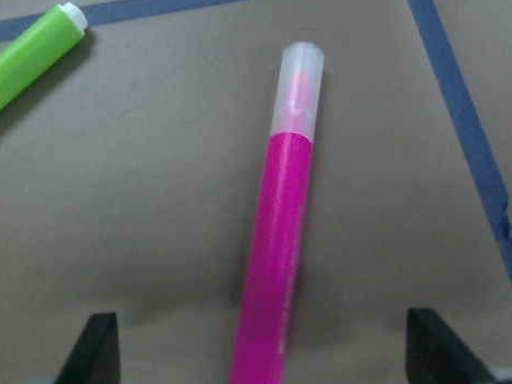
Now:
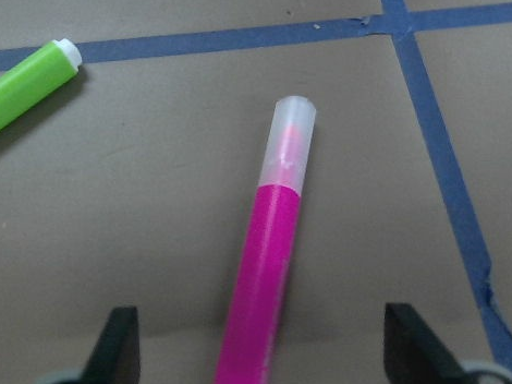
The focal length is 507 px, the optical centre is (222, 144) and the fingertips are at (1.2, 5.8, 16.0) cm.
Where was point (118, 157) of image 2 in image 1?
[130, 117]
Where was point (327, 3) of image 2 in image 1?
out of view
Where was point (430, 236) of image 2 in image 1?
[446, 175]
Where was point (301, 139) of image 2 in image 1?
[310, 85]
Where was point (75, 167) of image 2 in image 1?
[90, 129]
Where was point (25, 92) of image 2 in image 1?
[34, 59]
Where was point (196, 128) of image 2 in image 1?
[205, 82]
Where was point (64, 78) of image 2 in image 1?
[71, 42]
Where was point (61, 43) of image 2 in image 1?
[65, 7]
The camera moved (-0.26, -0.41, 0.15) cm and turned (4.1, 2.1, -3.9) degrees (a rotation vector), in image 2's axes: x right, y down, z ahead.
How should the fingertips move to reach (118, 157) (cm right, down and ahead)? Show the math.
Match in image 1: (130, 117)
Lens distortion: small
With the camera's turn undone = (130, 117) rotated by (-4.1, -2.1, 3.9) degrees = (112, 146)
Disparity in y = 146 − 157 = -11 px
Pixels from centre = 146 − 144 = 2 px
Depth = (focal length × move down − pixels from centre × move ahead) / disparity = (507 × (-0.41) − 2 × 0.15) / (-11) = (-207.87 − 0.3) / (-11) = -208.17 / (-11) = 18.9 cm
Right of the camera = (x − centre x) × depth / focal length = (118 − 222) × 18.9 / 507 = -3.9 cm
Down from the camera = (y − centre y) × depth / focal length = (157 − 144) × 18.9 / 507 = 0.5 cm
From the fingertips = (right, down, depth) − fingertips = (-3.9, 0.5, 18.9) − (1.2, 5.8, 16.0) = (-5.1, -5.3, 2.9) cm
Would closing now pinch that exact spot? no
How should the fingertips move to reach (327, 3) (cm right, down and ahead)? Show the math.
Match in image 1: out of view, so can't triangulate
Depth ≈ 21.8 cm
Right of the camera = (x − centre x) × depth / focal length = (327 − 222) × 21.8 / 507 = 4.5 cm
Down from the camera = (y − centre y) × depth / focal length = (3 − 144) × 21.8 / 507 = -6.1 cm
From the fingertips = (right, down, depth) − fingertips = (4.5, -6.1, 21.8) − (1.2, 5.8, 16.0) = (3.3, -11.9, 5.8) cm
Would closing now pinch that exact spot? no
